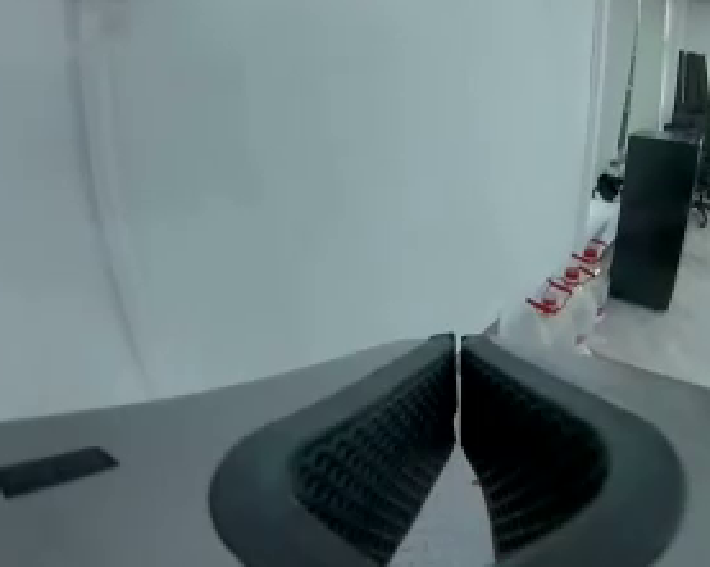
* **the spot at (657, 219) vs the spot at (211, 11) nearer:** the spot at (211, 11)
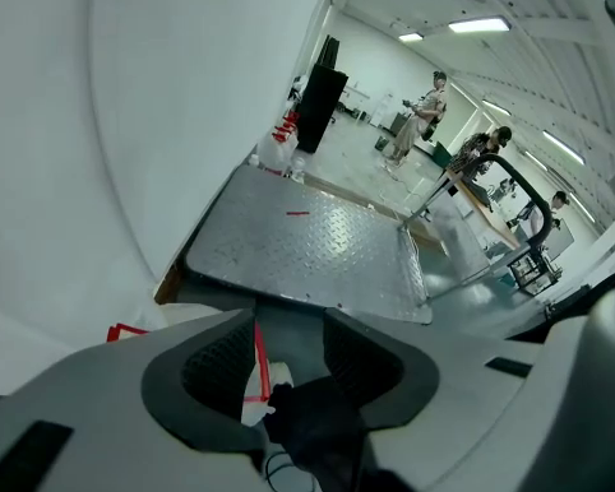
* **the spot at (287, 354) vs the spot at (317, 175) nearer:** the spot at (287, 354)
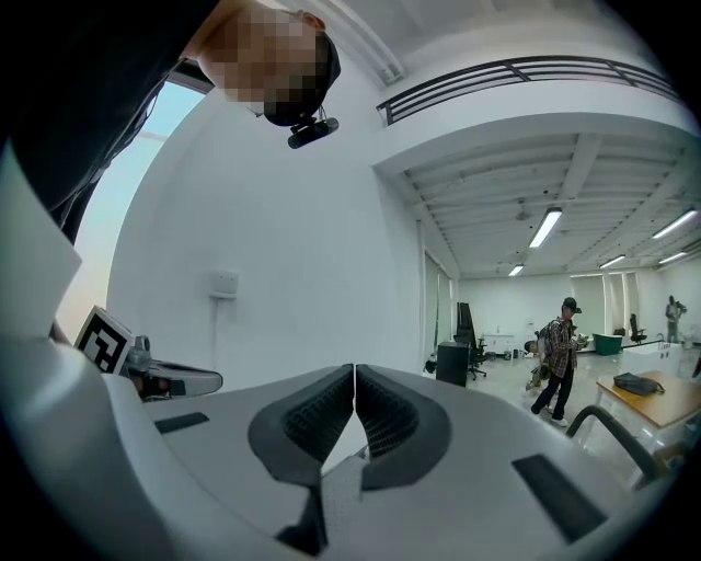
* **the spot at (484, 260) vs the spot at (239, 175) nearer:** the spot at (239, 175)
